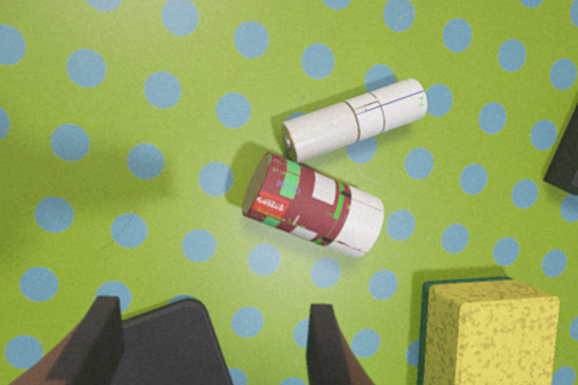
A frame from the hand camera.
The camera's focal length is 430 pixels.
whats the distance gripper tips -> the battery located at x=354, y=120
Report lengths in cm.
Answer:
approx. 13.1 cm
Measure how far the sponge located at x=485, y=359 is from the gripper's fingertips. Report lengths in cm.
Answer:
approx. 17.2 cm
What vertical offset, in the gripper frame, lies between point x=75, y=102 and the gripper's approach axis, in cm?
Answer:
up by 3.9 cm
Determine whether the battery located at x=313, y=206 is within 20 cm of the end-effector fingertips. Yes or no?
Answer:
yes
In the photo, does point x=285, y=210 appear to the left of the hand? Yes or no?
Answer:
no
